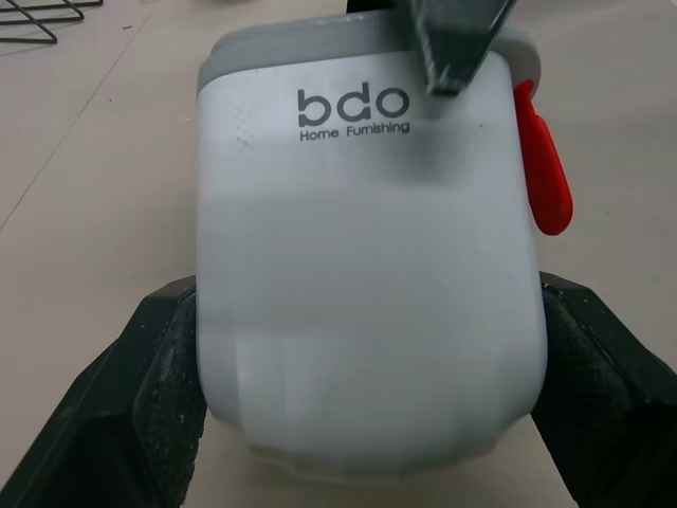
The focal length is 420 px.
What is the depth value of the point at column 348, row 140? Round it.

3 inches.

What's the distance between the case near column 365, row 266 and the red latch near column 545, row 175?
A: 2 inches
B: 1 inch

A

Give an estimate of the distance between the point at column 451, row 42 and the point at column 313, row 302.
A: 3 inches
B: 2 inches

B

